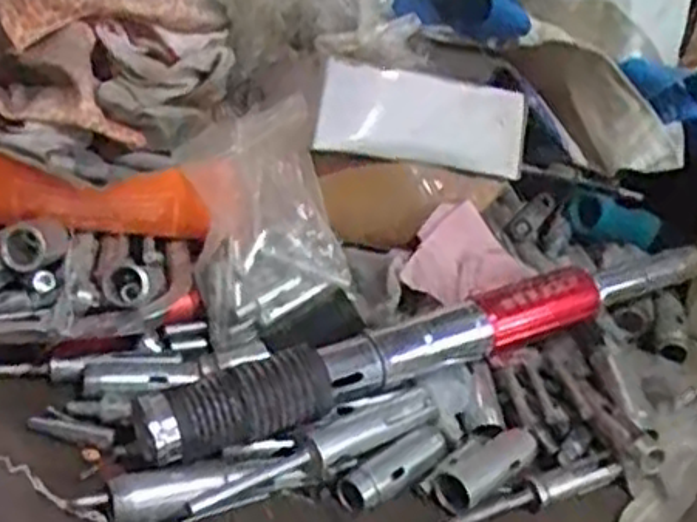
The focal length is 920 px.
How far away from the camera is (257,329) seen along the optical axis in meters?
0.58

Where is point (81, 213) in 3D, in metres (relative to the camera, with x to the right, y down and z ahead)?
(-0.164, -0.029, 0.559)

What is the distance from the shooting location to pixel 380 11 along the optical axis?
2.152 ft

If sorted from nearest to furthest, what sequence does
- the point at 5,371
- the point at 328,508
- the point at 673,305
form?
the point at 328,508, the point at 5,371, the point at 673,305

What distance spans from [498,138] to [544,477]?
253 mm

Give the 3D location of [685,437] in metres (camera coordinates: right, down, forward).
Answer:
(0.207, 0.109, 0.575)

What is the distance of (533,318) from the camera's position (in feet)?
1.89

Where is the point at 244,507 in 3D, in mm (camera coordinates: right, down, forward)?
(-55, 131, 489)

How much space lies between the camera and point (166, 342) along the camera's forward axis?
1.888 ft

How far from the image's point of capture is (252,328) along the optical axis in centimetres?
58.2

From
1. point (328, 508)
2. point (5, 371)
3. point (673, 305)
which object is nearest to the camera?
point (328, 508)

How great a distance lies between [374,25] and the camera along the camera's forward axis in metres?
0.66

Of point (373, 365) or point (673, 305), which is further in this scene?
point (673, 305)

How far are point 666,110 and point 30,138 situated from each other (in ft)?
1.46

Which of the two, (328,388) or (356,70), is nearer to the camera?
(328,388)

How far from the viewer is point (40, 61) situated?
0.54m

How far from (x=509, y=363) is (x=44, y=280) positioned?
28.9 cm

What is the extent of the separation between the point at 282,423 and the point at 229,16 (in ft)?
1.16

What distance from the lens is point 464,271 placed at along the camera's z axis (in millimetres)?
614

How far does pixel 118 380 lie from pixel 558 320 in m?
0.27

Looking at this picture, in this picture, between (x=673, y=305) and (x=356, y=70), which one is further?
(x=673, y=305)

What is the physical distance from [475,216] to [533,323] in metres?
0.10

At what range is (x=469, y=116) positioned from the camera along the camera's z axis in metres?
0.65
